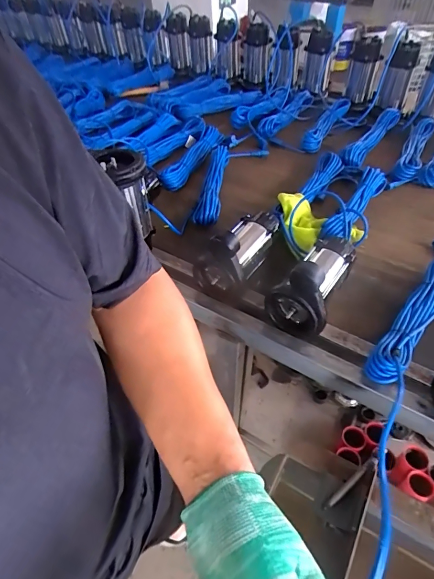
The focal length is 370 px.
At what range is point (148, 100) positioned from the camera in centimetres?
143.9

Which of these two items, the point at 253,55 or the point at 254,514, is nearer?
the point at 254,514

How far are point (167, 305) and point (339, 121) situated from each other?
3.962 feet

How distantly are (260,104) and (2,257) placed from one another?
138.5 centimetres

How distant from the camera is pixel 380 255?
35.01 inches

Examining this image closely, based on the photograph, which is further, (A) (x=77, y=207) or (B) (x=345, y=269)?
(B) (x=345, y=269)

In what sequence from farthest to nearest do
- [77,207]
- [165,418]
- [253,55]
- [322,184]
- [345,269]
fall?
[253,55] → [322,184] → [345,269] → [165,418] → [77,207]

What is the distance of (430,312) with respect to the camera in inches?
28.34

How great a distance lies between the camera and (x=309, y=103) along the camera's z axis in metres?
1.393

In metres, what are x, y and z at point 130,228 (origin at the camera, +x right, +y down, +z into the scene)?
(-0.084, -0.059, 0.356)

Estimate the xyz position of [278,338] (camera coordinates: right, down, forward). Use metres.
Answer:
(0.119, 0.095, 0.716)

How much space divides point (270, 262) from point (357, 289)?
201 millimetres

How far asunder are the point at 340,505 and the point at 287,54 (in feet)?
4.616

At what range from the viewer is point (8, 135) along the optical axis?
0.736 ft

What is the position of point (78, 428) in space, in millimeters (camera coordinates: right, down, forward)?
(-103, 103, 275)

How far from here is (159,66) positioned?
63.12 inches

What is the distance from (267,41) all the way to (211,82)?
0.874 ft

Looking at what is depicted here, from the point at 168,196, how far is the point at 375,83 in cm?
83.6

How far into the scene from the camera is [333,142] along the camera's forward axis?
1.216 meters

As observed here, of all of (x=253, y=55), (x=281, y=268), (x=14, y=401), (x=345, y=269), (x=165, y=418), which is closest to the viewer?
(x=14, y=401)

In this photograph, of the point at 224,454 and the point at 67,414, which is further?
the point at 224,454

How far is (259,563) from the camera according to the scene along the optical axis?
23.3 cm

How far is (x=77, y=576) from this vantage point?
30.7cm
